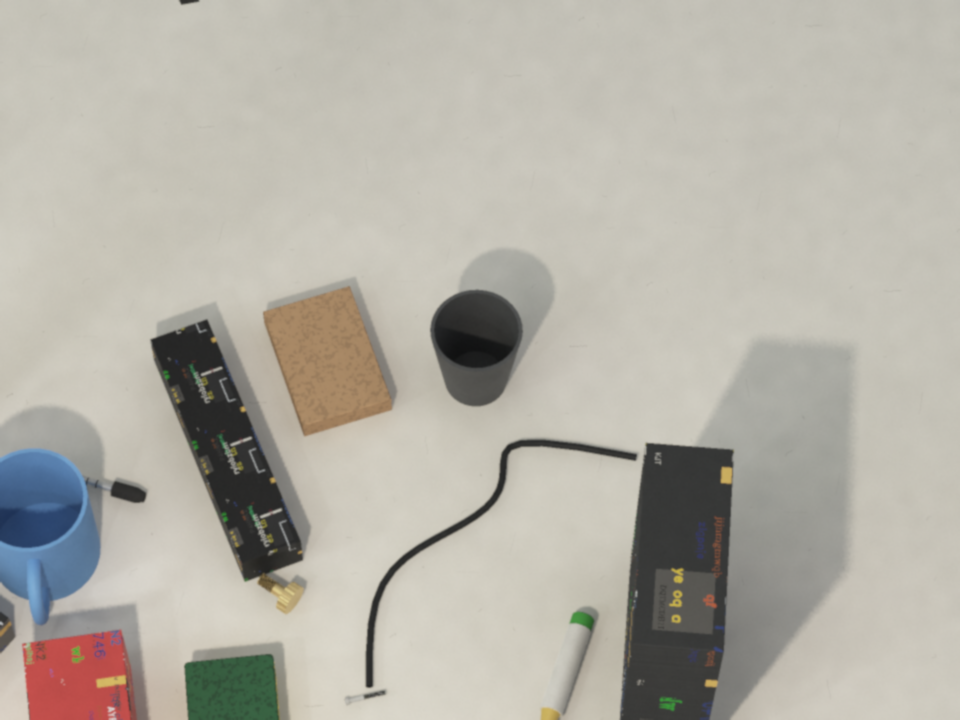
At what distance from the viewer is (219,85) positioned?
2493 millimetres

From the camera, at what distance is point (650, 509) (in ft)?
6.885

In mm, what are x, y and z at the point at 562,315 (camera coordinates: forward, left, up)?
(2398, -65, 35)

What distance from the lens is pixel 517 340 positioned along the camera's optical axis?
7.537ft

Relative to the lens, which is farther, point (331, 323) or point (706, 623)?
point (331, 323)

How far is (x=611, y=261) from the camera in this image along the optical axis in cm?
242.1

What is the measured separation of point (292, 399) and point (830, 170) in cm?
47.9

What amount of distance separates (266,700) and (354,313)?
33.3 cm

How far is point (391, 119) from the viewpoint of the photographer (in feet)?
8.135

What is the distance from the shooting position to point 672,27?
2522 millimetres

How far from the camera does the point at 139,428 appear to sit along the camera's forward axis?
2351mm

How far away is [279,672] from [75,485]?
8.10 inches

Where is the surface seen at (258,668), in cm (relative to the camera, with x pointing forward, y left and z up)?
(222.2, 16.2, -22.5)

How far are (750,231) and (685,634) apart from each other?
18.96 inches

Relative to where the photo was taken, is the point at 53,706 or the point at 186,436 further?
the point at 186,436

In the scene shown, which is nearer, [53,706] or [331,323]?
[53,706]

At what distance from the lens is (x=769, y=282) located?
2413 millimetres
